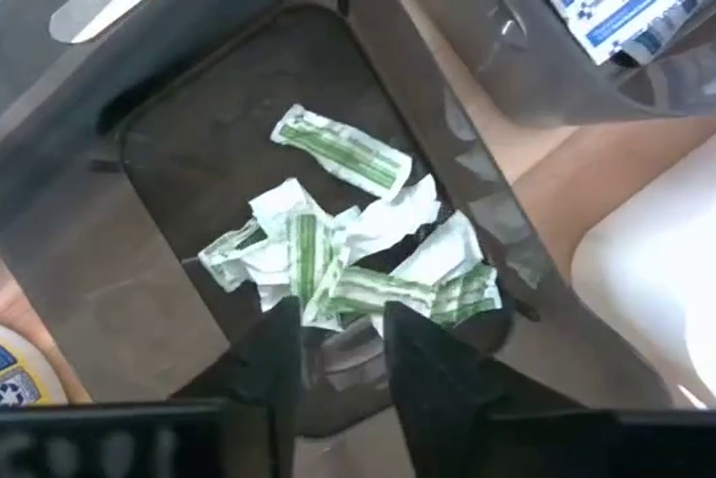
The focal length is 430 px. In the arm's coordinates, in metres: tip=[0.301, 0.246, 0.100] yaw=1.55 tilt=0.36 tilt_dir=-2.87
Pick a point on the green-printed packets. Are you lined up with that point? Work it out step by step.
Green-printed packets: pixel (342, 259)
Going straight down, the gripper lands at: (350, 287)
Offset right in the picture ≈ -0.003 m
Offset up in the picture ≈ 0.011 m
Picture right, in the arm's axes = (cos(yaw), sin(yaw)) = (cos(1.55), sin(1.55)) = (0.021, 1.000)
Picture up, in the arm's axes = (-sin(yaw), cos(yaw)) = (-1.000, 0.021)
Move = offset right × picture right + offset up × picture up = -0.003 × (0.021, 1.000) + 0.011 × (-1.000, 0.021) = (-0.011, -0.003) m
New position = tip + move = (0.301, 0.246) + (-0.011, -0.003) = (0.290, 0.243) m
Length of the move = √((-0.011)² + (-0.003)²) = 0.011 m
Lined up (within 0.02 m)? 0.011 < 0.02, so yes
